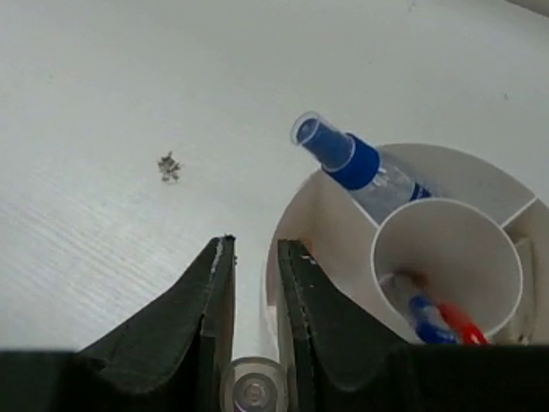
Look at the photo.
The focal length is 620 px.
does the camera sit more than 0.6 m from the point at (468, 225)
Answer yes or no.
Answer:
No
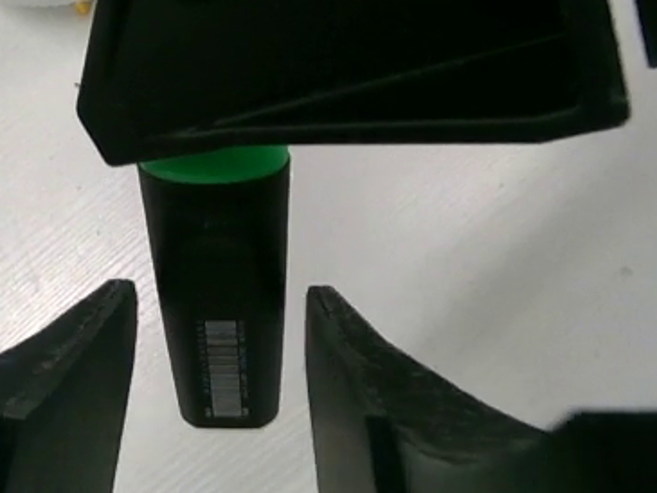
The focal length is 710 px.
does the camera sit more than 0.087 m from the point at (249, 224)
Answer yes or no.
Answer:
Yes
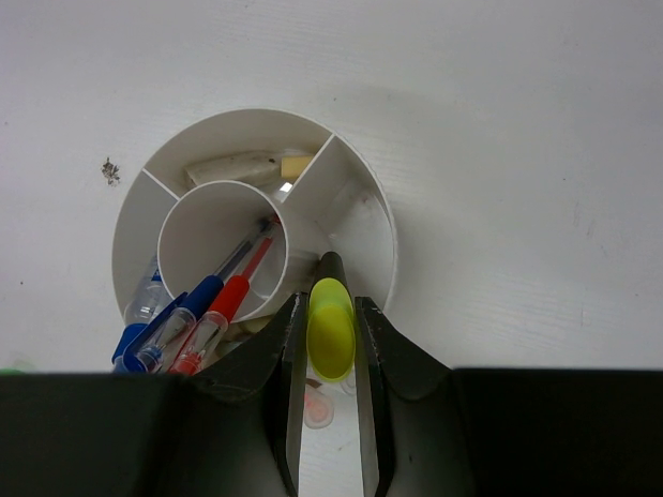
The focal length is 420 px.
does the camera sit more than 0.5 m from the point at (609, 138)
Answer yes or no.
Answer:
No
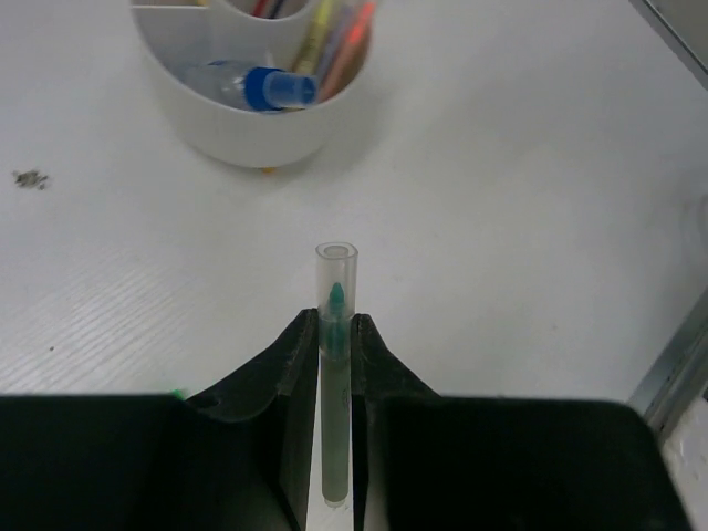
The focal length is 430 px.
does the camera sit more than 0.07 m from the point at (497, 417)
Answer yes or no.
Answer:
No
